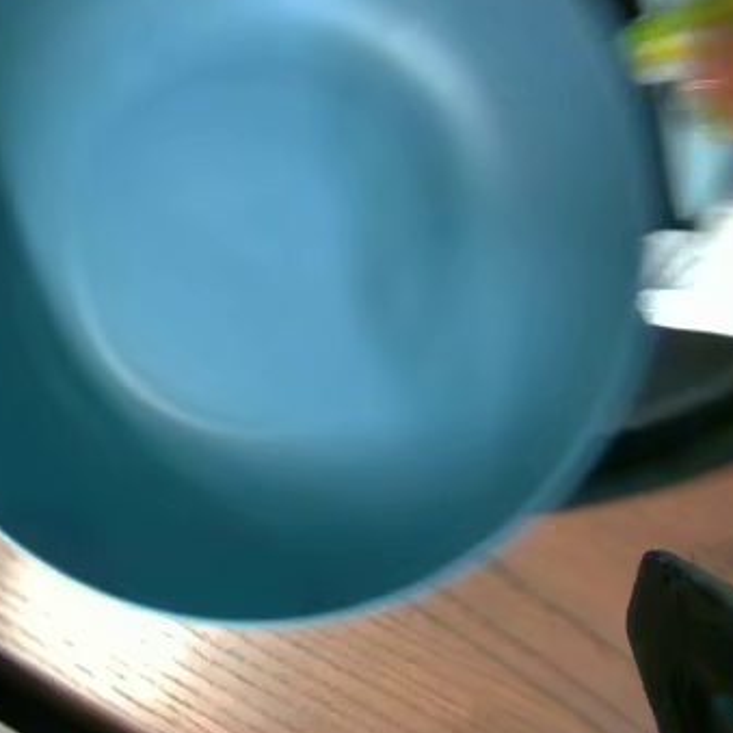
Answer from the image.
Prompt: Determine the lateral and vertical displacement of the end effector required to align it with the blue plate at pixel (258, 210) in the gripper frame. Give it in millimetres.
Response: left 5 mm, up 20 mm

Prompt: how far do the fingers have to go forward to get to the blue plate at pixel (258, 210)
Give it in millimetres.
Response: 152 mm

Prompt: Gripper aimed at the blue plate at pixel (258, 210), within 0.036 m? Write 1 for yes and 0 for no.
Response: 1

